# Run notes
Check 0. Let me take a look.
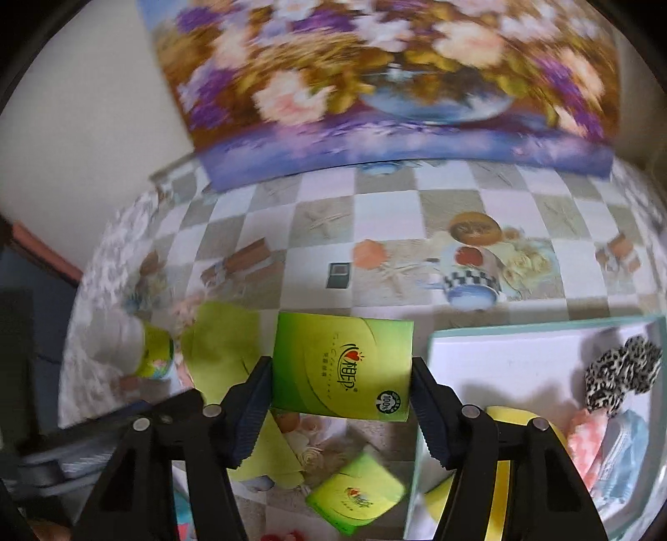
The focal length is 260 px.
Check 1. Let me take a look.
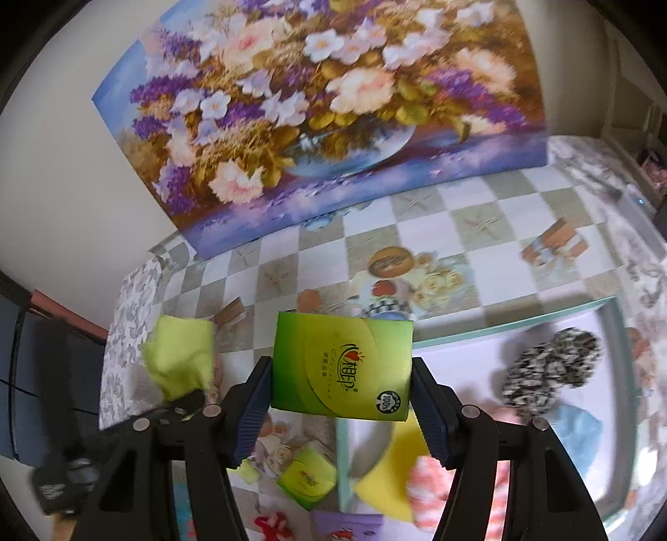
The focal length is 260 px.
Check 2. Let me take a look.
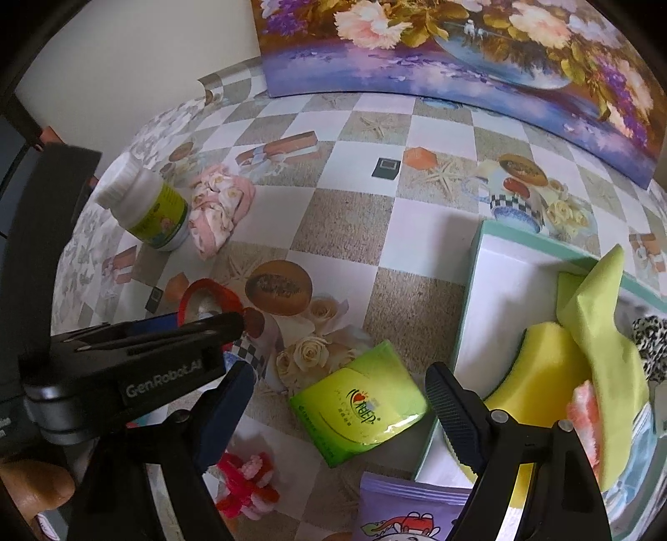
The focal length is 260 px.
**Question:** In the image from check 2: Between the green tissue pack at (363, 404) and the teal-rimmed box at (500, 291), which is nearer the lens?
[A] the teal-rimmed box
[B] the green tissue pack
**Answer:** B

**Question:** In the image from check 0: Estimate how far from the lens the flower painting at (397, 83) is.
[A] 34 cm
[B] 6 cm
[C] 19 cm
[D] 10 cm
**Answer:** C

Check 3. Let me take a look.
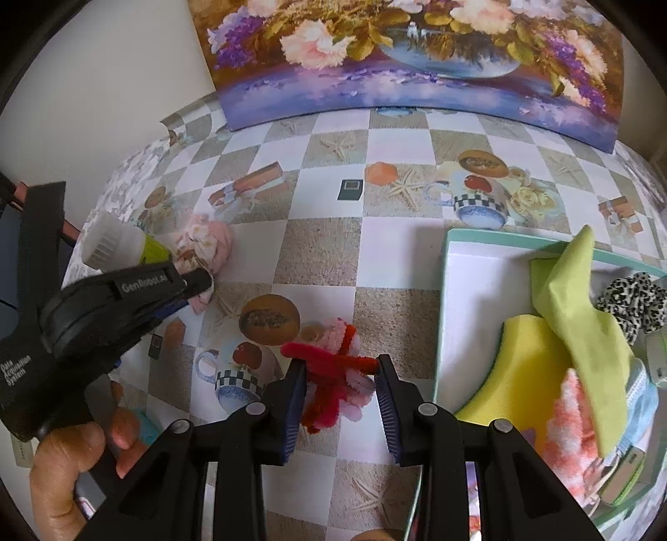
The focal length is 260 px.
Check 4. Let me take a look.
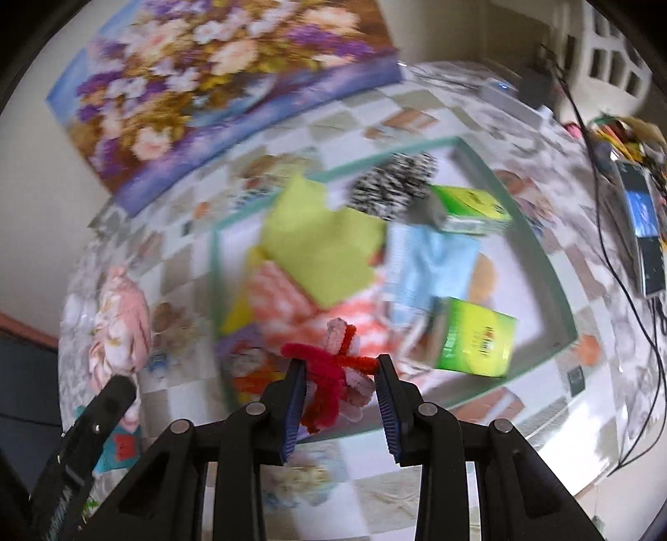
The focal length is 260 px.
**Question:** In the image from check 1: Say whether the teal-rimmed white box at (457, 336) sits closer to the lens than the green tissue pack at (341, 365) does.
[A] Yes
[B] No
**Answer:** B

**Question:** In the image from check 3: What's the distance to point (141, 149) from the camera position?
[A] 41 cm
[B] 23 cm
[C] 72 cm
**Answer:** A

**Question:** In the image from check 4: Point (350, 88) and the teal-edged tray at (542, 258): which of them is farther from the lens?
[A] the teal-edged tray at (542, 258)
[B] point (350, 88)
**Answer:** B

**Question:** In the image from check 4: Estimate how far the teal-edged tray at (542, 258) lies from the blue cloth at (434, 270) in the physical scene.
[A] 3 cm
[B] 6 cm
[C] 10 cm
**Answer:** C

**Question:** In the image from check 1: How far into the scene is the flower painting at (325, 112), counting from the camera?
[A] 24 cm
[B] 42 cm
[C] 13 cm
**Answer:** A

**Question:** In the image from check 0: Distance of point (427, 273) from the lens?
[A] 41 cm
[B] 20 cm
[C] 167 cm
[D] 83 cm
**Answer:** B

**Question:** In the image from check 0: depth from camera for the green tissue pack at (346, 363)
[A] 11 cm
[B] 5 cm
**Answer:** A

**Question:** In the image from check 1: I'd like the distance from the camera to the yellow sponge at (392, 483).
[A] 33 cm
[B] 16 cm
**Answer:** B

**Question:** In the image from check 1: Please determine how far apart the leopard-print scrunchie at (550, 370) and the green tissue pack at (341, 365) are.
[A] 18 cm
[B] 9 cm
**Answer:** A

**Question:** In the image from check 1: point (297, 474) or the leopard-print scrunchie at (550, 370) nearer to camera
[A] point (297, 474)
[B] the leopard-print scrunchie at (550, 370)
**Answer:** B

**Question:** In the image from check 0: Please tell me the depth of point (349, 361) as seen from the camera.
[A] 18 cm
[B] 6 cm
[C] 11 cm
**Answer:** C

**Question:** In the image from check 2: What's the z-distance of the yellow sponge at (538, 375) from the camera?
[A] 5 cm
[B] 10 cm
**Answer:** B

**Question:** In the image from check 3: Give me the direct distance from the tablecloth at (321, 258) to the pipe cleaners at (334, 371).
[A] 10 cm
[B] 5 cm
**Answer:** A

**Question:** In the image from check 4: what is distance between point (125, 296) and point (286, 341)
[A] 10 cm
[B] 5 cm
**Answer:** A

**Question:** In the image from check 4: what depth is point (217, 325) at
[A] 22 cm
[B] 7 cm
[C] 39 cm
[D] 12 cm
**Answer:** A

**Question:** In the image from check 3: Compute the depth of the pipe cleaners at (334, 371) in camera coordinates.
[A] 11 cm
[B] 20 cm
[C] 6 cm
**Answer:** A

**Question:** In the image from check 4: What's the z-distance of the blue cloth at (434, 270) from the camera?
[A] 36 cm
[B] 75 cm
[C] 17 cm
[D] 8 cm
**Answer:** C

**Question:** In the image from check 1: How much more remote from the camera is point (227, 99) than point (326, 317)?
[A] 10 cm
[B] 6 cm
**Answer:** A

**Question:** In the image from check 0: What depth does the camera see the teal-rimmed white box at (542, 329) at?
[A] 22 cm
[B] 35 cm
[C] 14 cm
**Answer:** C

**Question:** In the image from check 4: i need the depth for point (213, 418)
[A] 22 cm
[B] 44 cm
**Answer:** A

